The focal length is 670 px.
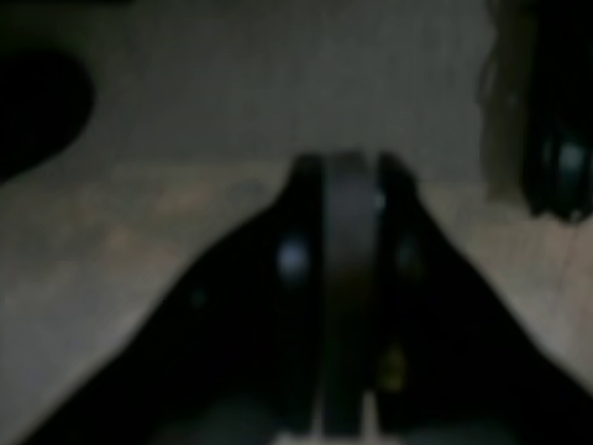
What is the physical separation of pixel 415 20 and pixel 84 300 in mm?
598

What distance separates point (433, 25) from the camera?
675mm

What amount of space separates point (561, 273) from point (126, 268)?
0.57m

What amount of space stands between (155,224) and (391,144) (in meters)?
0.32

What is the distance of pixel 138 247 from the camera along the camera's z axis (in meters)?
0.90

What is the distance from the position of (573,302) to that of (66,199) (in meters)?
0.67

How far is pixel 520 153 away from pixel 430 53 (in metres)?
0.16

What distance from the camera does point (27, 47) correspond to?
2.469 ft

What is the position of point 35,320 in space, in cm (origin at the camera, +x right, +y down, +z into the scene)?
(-37.9, 14.4, 100.0)

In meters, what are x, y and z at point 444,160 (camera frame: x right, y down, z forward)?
(0.170, -0.071, 0.763)

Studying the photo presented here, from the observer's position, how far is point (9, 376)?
3.533 ft

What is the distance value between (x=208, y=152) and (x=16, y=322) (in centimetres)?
43.2

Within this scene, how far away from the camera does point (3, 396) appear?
1107 millimetres

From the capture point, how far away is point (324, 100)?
0.74 metres

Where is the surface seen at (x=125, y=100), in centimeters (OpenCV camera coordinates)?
(-19.1, -13.7, 77.3)

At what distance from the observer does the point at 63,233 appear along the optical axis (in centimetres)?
89.8

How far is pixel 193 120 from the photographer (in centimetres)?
77.6

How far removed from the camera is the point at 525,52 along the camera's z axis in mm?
681
